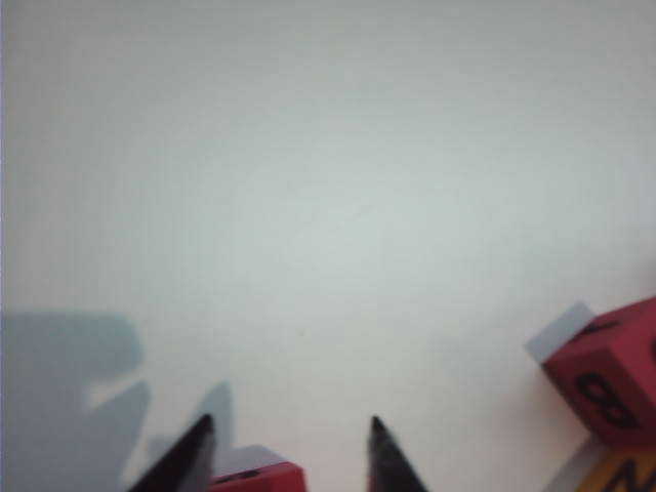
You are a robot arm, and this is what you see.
1. Would telling the robot to swing its gripper leftward in the camera frame send it away from it or toward it, with respect to the red cube at (602, 371)?
Away from it.
2. Where would you grab the red cube at (602, 371), its left or right side, to pull it out toward the nearest side edge of the image?
Right.
